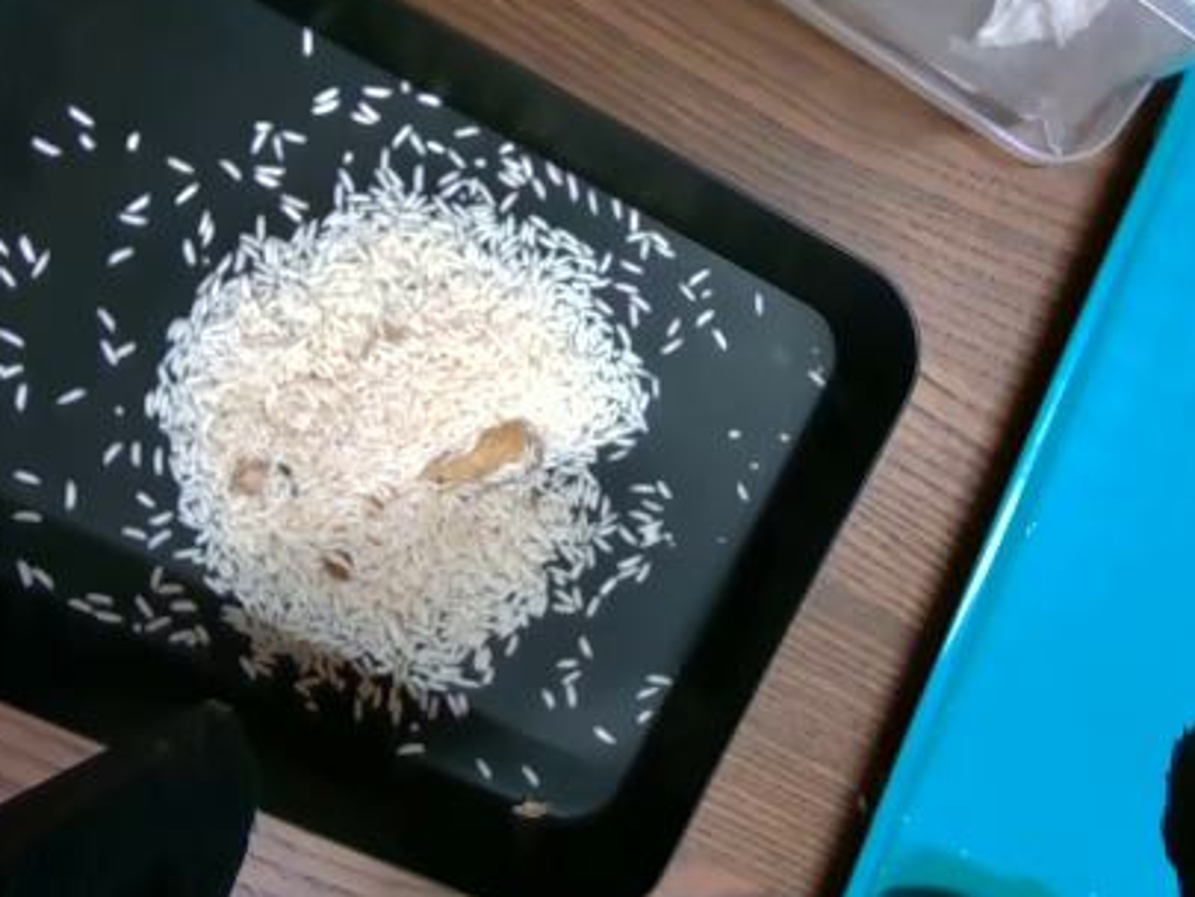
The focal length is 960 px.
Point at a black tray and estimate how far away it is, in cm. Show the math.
Position in the image: (98, 28)
Edges: (103, 735), (406, 11)
Size in pixels = sqrt((406 - 103)^2 + (735 - 11)^2) = 785 px
Real size: about 19.3 cm
Distance from the camera = focal length * real size / size in pixels = 960 * 19.3 / 785 = 23.6 cm
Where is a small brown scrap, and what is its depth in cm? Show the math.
Position in the image: (511, 444)
Edges: (433, 480), (533, 430)
Size in pixels = sqrt((533 - 433)^2 + (480 - 430)^2) = 112 px
Real size: about 3.0 cm
Distance from the camera = focal length * real size / size in pixels = 960 * 3.0 / 112 = 25.7 cm
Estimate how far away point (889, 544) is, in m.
0.29
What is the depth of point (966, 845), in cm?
29.4
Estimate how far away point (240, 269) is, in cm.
25.2
